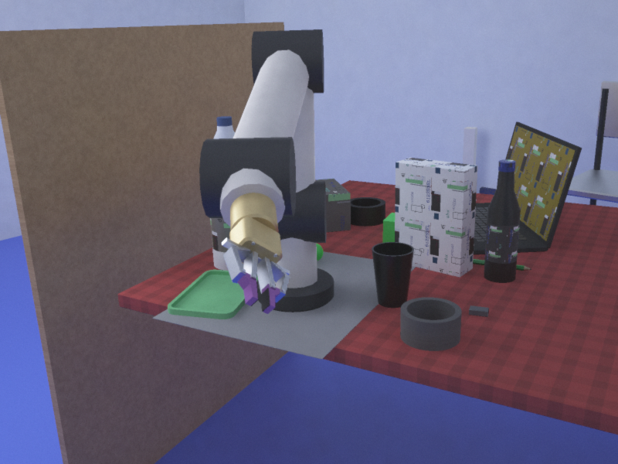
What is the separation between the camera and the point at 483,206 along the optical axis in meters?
1.691

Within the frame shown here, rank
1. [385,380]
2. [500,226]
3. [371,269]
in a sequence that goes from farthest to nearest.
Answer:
[385,380], [371,269], [500,226]

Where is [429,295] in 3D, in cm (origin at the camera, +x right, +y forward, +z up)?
(22.3, 118.9, -11.7)

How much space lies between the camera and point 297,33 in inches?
42.98

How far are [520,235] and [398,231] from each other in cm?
32.0

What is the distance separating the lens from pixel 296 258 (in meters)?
1.132

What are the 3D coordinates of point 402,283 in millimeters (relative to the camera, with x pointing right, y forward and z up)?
(164, 1122, -90)

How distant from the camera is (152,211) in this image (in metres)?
1.625

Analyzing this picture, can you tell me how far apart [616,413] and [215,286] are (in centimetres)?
72.8

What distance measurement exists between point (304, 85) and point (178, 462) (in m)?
1.175

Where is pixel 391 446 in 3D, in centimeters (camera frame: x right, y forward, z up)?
(23.1, 179.7, -60.1)

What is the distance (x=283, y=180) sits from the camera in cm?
83.6

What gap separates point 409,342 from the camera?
3.299 feet

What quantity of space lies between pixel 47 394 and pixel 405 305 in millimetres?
1537

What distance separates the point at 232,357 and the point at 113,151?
822 mm

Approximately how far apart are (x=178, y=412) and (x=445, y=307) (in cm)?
105.3

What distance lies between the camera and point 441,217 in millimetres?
1255

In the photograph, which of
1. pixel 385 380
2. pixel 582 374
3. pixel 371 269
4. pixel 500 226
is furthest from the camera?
pixel 385 380

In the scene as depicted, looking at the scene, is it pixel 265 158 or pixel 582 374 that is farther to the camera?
pixel 582 374

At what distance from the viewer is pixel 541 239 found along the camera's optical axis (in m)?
1.411

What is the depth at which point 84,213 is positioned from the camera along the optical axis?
4.713ft

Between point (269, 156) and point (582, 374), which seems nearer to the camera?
point (269, 156)
